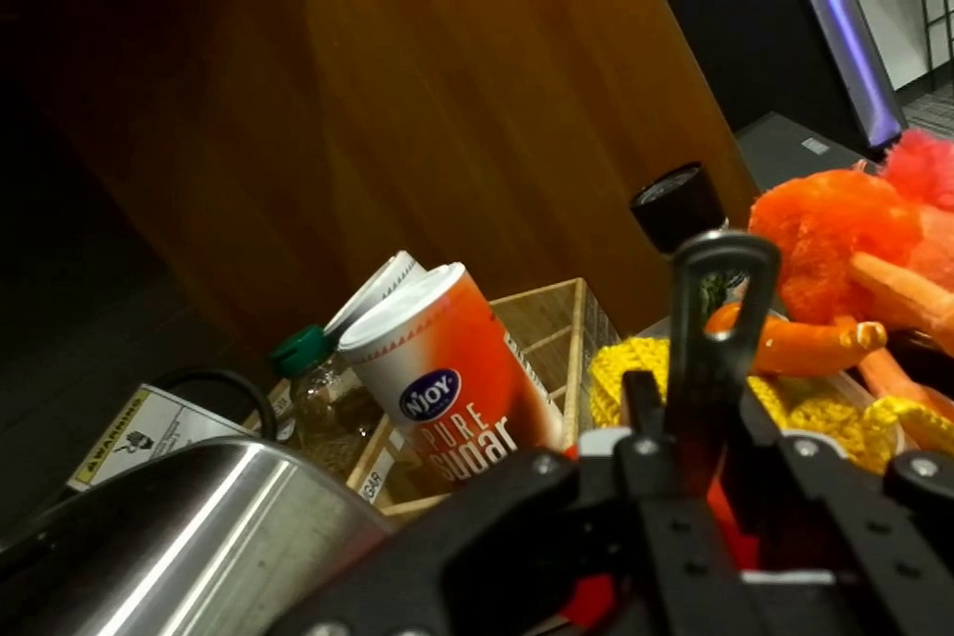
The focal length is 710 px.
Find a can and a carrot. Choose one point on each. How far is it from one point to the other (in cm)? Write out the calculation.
Can: at (429, 349), depth ≈ 33.2 cm
Carrot: at (805, 349), depth ≈ 30.9 cm
Offset across the image ≈ 16.9 cm
Depth offset = 33.2 - 30.9 = 2.3 cm
Distance = √(offset across the image² + depth offset²) = √(16.9² + 2.3²) = 17.1 cm
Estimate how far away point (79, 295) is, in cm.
55.5
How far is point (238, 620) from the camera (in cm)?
21.2
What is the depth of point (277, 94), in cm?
56.6
